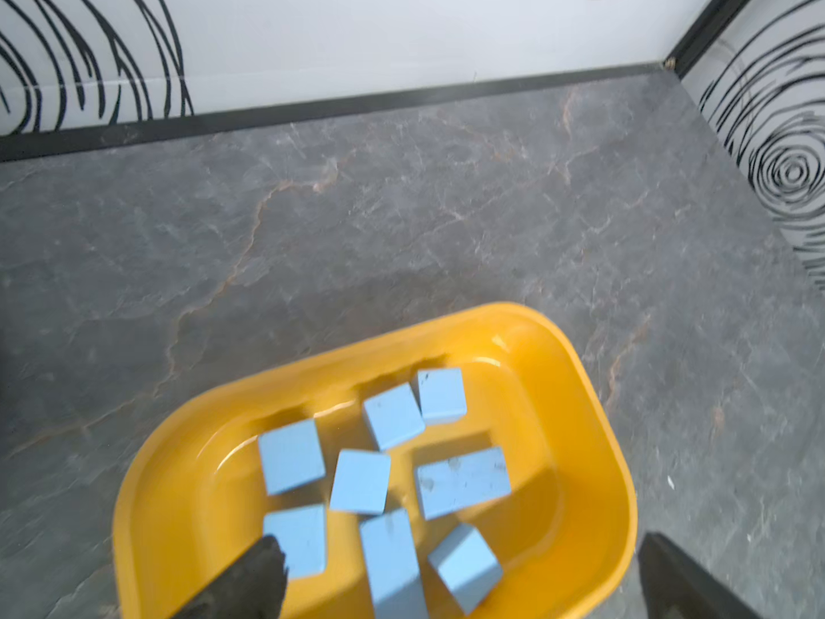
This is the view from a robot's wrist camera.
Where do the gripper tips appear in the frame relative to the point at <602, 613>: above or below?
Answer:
Above
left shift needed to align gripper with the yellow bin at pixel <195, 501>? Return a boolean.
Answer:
True
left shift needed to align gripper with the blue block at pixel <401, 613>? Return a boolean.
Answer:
True
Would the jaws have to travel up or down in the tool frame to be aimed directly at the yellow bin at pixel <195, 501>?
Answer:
down
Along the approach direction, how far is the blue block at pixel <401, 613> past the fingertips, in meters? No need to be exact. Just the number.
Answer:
0.06
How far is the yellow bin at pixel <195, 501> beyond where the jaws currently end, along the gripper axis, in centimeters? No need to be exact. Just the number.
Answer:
8
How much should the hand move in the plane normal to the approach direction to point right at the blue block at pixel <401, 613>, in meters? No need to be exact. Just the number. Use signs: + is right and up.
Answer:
(-0.03, -0.14)
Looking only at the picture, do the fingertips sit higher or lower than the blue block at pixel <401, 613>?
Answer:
Higher
